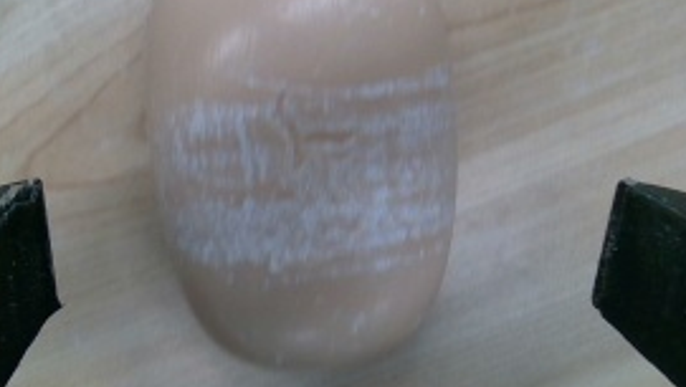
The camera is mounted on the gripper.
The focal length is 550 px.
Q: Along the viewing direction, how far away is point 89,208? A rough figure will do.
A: About 12 cm.
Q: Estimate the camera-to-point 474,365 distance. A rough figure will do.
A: Its depth is about 14 cm.
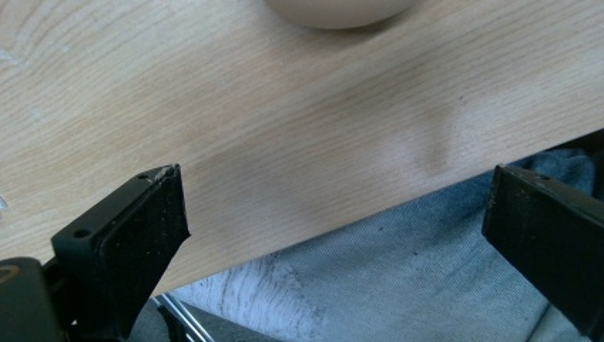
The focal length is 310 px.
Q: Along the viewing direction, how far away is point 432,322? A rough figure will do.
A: About 19 cm.
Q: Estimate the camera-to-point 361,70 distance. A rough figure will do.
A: Its depth is about 10 cm.
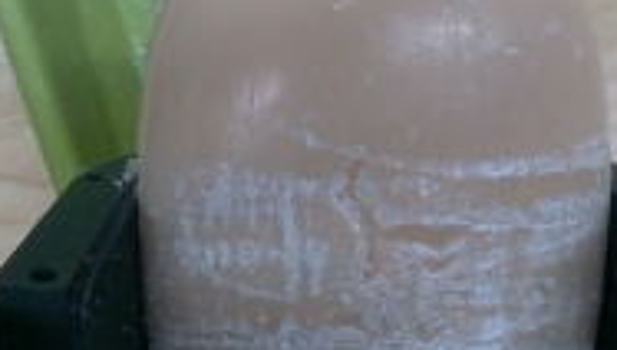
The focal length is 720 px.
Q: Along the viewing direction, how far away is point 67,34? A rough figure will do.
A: About 14 cm.
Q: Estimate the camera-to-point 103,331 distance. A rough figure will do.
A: Its depth is about 7 cm.
